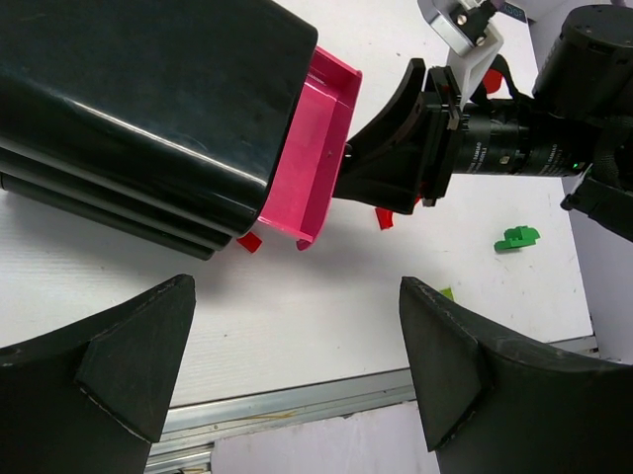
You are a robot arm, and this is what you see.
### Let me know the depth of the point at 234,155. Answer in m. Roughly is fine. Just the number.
0.26

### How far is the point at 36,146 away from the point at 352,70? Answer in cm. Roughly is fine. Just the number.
25

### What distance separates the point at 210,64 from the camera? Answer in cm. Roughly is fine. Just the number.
26

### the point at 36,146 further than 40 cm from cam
No

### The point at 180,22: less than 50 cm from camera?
Yes

